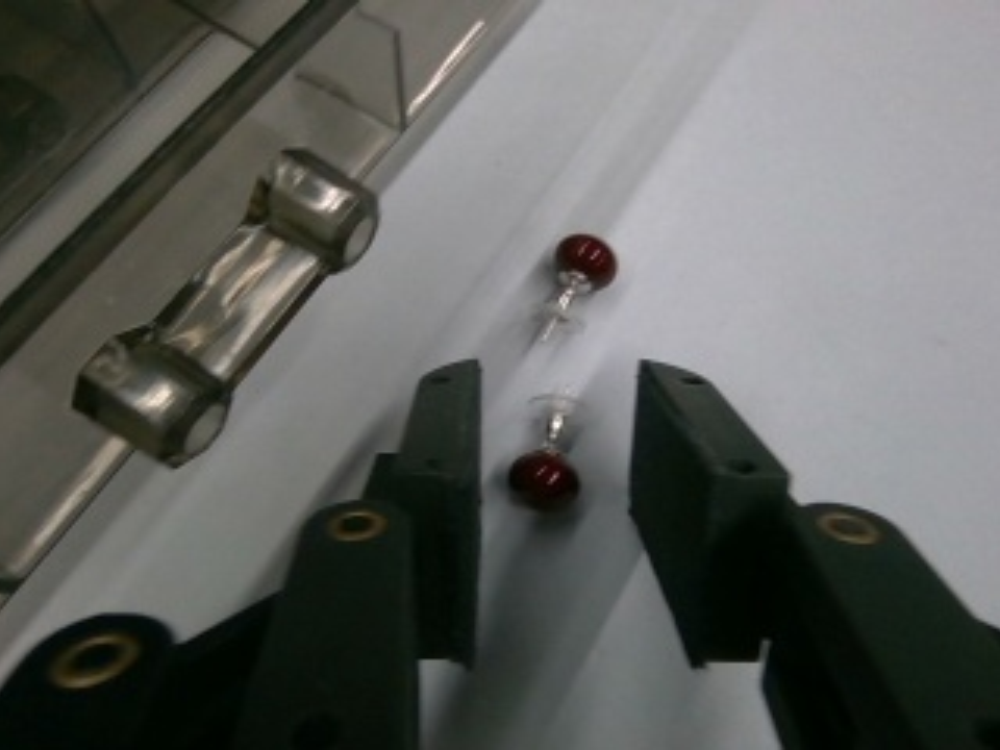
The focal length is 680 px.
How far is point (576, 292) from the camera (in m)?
0.120
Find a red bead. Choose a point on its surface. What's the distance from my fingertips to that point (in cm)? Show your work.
Where the fingertips would meet: at (558, 420), depth ≈ 11.4 cm
Red bead: at (542, 476), depth ≈ 10.4 cm
Forward = object depth - fingertip depth = 10.4 - 11.4 = -1.0 cm
Right of the fingertips ≈ -0.3 cm
Down from the fingertips ≈ 0.8 cm
Total distance = √(forward² + right² + down²) = √((-1.0)² + (-0.3)² + 0.8²) = 1.3 cm
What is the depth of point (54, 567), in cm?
10.6
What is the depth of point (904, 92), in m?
0.146
